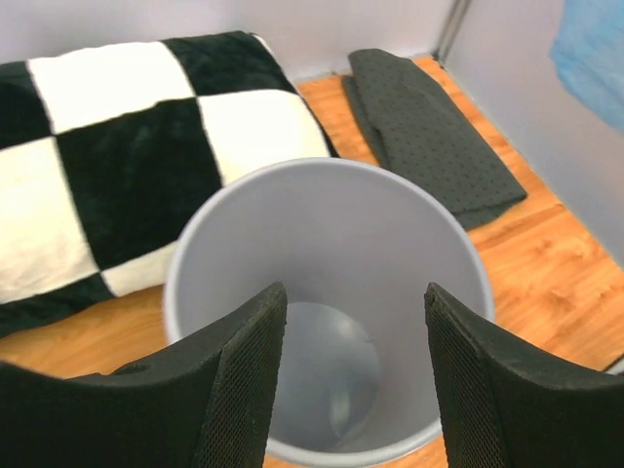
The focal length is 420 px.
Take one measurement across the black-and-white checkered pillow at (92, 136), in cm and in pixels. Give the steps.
Actual size: about 28.1 cm
Endpoints: (64, 55), (145, 287)
Size in pixels = sqrt((145 - 64)^2 + (287 - 55)^2) = 246 px
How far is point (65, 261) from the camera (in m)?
0.422
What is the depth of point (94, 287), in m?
0.451
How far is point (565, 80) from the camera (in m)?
0.768
